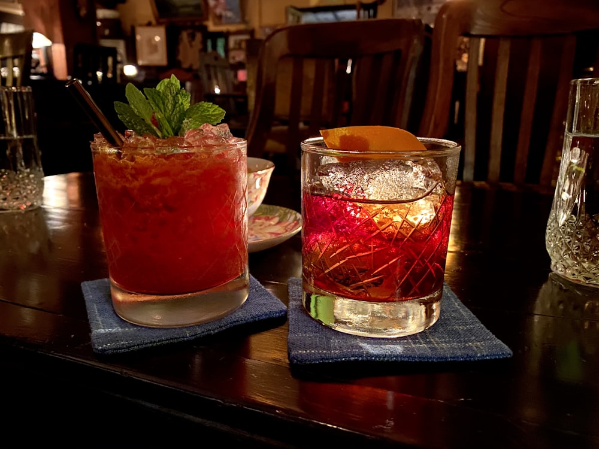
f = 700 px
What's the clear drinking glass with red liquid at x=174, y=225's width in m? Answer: 0.077
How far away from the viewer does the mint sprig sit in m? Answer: 0.380
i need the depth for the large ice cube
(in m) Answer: 0.353
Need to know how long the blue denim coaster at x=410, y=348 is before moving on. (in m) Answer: 0.109
